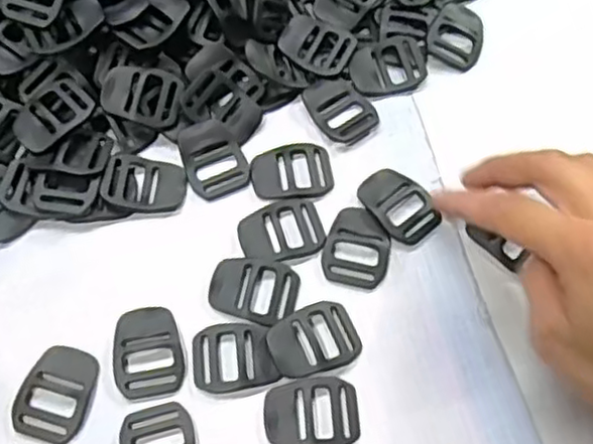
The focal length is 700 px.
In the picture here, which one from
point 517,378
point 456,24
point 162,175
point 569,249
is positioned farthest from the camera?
point 456,24

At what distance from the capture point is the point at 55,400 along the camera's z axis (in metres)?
0.29

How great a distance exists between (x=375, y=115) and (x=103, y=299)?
160 mm

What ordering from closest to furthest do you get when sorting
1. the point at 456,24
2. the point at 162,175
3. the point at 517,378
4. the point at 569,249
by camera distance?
the point at 569,249 < the point at 517,378 < the point at 162,175 < the point at 456,24

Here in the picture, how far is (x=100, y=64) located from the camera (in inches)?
13.87

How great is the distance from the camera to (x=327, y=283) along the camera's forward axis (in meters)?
0.32

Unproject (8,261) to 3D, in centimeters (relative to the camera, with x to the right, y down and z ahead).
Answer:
(-13.2, 1.8, 31.8)

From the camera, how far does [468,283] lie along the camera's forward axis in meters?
0.32

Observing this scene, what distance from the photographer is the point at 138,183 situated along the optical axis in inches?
13.32

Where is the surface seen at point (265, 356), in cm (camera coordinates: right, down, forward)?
(-1.3, 5.7, 29.7)

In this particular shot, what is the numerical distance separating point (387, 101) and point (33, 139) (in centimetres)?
17.5

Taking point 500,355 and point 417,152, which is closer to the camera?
point 500,355

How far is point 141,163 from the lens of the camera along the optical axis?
0.34 meters

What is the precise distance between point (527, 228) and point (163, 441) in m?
0.17

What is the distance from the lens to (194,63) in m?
0.35

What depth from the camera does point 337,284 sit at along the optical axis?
0.32 metres

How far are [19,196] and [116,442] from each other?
124mm

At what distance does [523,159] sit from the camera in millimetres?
295

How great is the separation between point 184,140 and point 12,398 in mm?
140

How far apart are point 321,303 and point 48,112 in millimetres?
159

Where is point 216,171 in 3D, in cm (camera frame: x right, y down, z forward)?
(-3.9, -2.4, 34.0)

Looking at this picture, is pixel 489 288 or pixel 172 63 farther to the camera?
pixel 172 63

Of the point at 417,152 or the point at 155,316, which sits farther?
the point at 417,152
